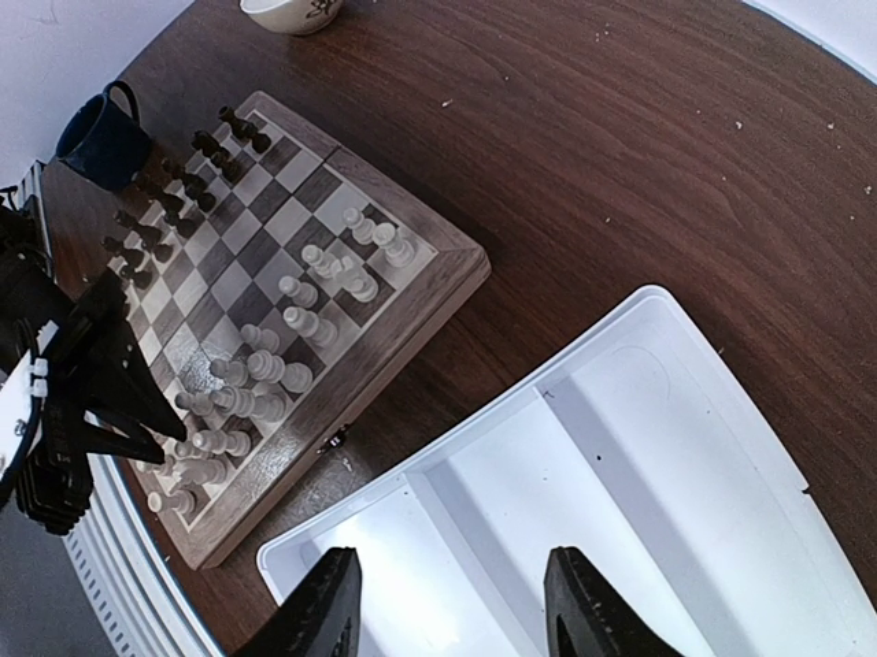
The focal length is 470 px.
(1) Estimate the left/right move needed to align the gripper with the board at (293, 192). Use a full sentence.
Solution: The side offset from the fingertips to the board at (293, 192) works out to 0.112 m left.
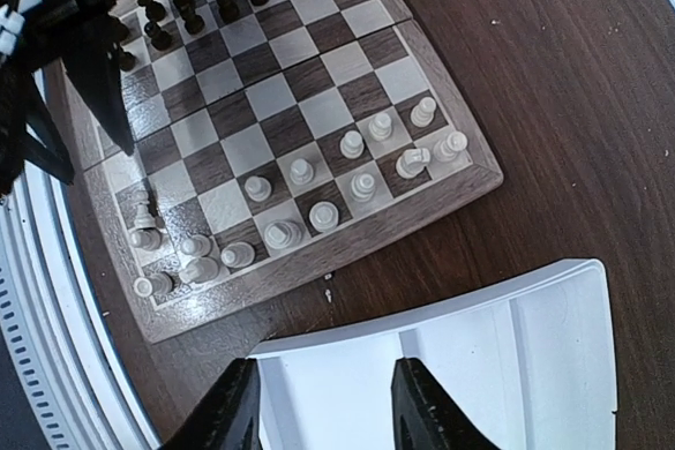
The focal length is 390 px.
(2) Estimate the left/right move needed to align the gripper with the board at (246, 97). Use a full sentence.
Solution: The side offset from the fingertips to the board at (246, 97) works out to 0.056 m left.
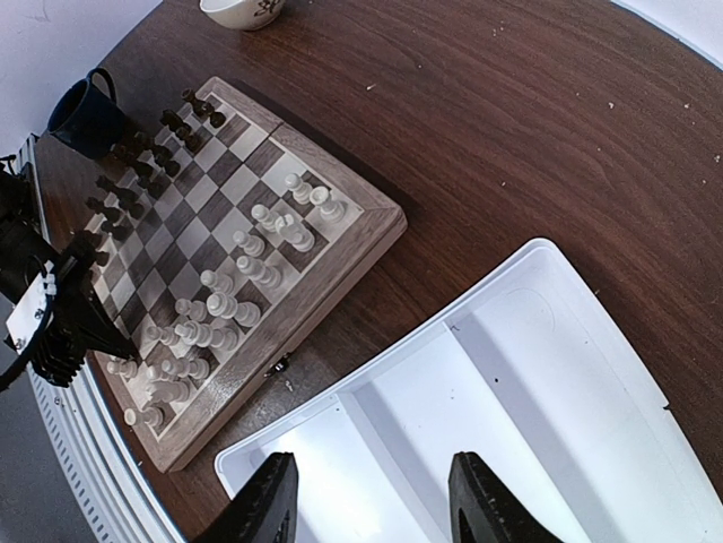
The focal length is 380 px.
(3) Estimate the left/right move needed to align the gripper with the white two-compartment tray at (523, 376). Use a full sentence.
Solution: The side offset from the fingertips to the white two-compartment tray at (523, 376) works out to 0.101 m right.
